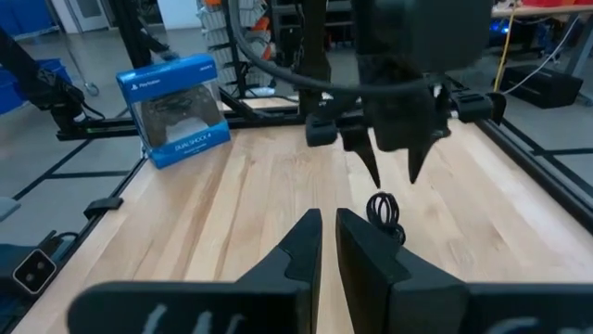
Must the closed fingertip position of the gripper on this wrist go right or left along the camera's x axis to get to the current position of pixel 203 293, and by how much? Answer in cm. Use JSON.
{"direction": "left", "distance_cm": 2.1}

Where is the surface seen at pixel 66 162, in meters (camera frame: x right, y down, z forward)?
(-1.828, -0.044, 2.342)

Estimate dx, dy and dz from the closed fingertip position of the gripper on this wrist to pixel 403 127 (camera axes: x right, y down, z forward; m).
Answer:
(0.077, -0.052, 0.136)

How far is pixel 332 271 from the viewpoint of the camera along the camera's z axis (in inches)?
14.67

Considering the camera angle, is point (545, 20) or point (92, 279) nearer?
point (92, 279)

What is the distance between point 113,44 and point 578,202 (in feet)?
21.60

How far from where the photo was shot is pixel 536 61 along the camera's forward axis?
3.12 meters

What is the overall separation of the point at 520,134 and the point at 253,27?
2313mm

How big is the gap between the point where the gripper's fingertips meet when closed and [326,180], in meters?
0.42

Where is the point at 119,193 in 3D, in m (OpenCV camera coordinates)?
(-0.326, 0.046, 0.544)

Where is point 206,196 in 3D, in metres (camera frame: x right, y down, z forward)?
(-0.157, 0.048, 0.516)

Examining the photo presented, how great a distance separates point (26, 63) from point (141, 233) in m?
0.49

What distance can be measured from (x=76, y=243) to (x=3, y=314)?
113 millimetres

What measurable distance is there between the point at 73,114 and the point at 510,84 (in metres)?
3.20

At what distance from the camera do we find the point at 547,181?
45.5 cm

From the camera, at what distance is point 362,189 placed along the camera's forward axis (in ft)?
1.63

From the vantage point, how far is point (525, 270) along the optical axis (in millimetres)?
349

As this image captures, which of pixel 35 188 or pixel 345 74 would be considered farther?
pixel 345 74

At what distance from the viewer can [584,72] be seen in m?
2.84

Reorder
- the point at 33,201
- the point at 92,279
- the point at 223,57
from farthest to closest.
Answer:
the point at 223,57
the point at 33,201
the point at 92,279

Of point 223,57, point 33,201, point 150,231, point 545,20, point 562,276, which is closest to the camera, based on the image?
point 562,276

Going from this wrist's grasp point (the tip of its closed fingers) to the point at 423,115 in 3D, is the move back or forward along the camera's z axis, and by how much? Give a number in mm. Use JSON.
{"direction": "forward", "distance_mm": 128}

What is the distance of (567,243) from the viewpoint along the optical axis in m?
0.38

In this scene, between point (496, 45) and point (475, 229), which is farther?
point (496, 45)

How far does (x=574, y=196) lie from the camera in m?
0.42

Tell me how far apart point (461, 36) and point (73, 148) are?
3.09 m

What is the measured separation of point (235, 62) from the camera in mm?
2576
